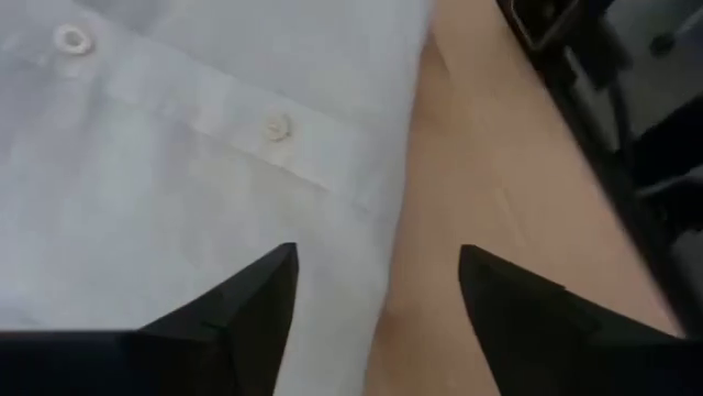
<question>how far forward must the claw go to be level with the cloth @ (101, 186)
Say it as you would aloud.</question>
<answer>six centimetres</answer>
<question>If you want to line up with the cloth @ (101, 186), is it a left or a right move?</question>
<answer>left</answer>
